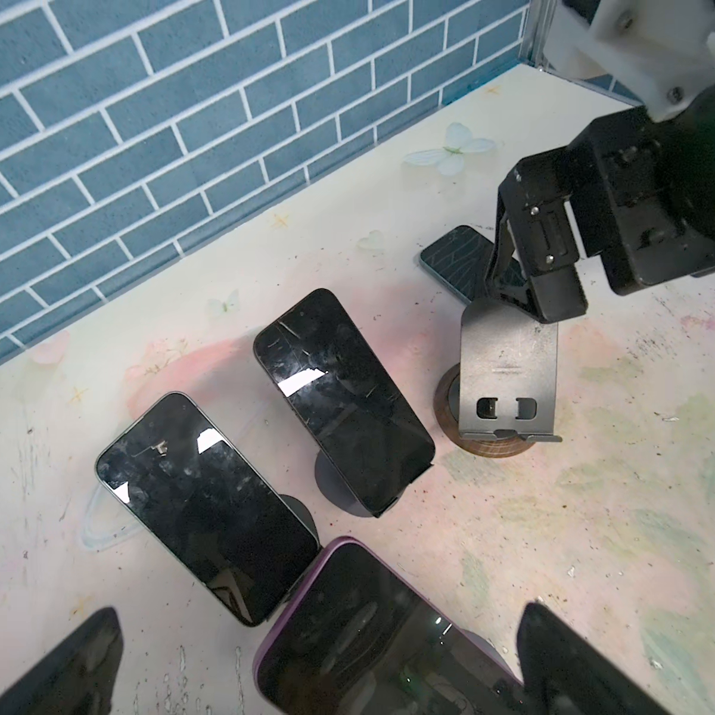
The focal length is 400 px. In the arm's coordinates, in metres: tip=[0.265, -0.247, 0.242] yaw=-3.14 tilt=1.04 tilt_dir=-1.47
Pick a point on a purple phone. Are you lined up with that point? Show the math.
Purple phone: pixel (360, 651)
Spot straight below the gripper: (348, 643)
Gap right in the image ≈ 0.005 m
Gap up in the image ≈ -0.003 m
Image right, in the arm's axes = (cos(yaw), sin(yaw)) = (cos(-3.14), sin(-3.14)) = (-1.000, -0.002)
Image up, in the arm's axes = (-sin(yaw), cos(yaw)) = (0.002, -1.000)
Move = gap right × image right + gap up × image up = 0.005 × (-1.000, -0.002) + (-0.003) × (0.002, -1.000) = (-0.005, 0.003) m
New position = tip + move = (0.265, -0.247) + (-0.005, 0.003) = (0.260, -0.244) m
Length of the move = √((-0.005)² + 0.003²) = 0.006 m
Lined up (within 0.02 m)? 0.006 < 0.02, so yes
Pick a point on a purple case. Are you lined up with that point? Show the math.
Purple case: pixel (345, 540)
Spot straight below the gripper: (348, 643)
Gap right in the image ≈ 0.002 m
Gap up in the image ≈ 0.037 m
Image right, in the arm's axes = (cos(yaw), sin(yaw)) = (cos(-3.14), sin(-3.14)) = (-1.000, -0.002)
Image up, in the arm's axes = (-sin(yaw), cos(yaw)) = (0.002, -1.000)
Move = gap right × image right + gap up × image up = 0.002 × (-1.000, -0.002) + 0.037 × (0.002, -1.000) = (-0.002, -0.037) m
New position = tip + move = (0.265, -0.247) + (-0.002, -0.037) = (0.263, -0.284) m
Length of the move = √((-0.002)² + (-0.037)²) = 0.037 m
Lined up (within 0.02 m)? 0.037 ≥ 0.02, so no
